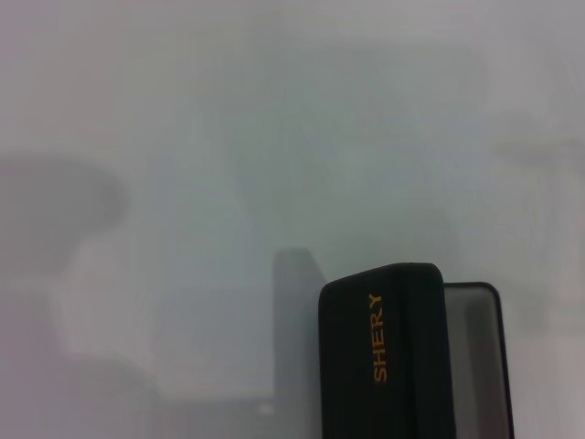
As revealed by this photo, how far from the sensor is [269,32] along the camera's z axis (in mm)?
284

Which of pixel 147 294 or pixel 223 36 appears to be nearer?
pixel 147 294

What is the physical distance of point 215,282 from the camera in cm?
24.9

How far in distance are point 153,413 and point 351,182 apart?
0.139 metres

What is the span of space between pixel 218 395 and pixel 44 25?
18.5cm

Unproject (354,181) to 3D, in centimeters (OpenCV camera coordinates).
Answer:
(3.4, -2.0, 27.6)

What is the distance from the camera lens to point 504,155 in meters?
0.301

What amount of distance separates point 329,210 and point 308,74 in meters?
0.072

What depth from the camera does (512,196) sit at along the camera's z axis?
296 mm

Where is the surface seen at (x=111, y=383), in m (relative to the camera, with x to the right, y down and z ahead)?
(-0.072, 0.066, 0.230)

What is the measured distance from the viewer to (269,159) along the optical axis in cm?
26.8

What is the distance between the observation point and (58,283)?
0.234 m

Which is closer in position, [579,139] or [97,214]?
[97,214]

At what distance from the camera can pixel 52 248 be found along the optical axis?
0.778 feet

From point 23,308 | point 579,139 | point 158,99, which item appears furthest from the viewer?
point 579,139

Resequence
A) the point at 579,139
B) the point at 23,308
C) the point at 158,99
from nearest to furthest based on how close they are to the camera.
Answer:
the point at 23,308
the point at 158,99
the point at 579,139

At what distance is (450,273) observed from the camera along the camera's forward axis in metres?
0.276

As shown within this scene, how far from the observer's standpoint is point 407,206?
0.918 ft

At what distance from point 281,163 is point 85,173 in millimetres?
90

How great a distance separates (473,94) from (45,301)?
23.7 centimetres

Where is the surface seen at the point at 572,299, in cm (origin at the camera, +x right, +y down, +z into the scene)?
(14.8, 4.0, 29.1)

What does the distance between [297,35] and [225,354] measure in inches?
6.43

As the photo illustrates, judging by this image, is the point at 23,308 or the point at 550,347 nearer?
the point at 23,308
